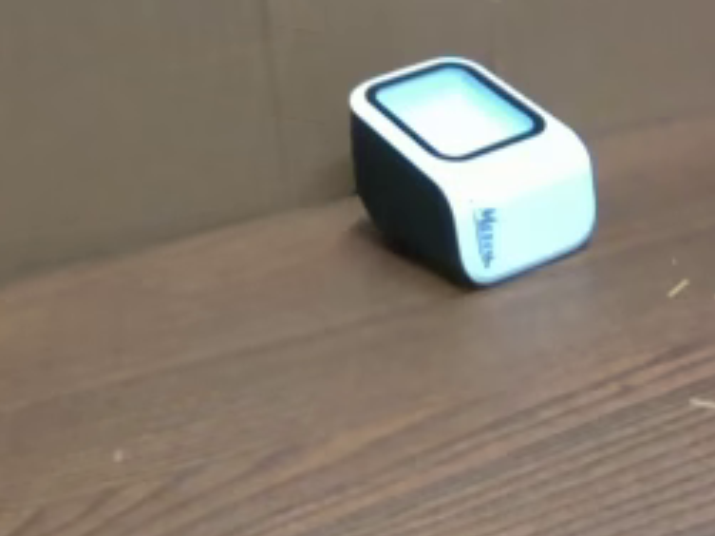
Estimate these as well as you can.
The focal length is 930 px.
- point (229, 340) depth estimate: 50 cm
- point (101, 183) depth estimate: 61 cm
- point (699, 531) depth estimate: 35 cm
- point (536, 511) depth estimate: 36 cm
- point (431, 414) depth estimate: 42 cm
- point (331, 183) depth estimate: 66 cm
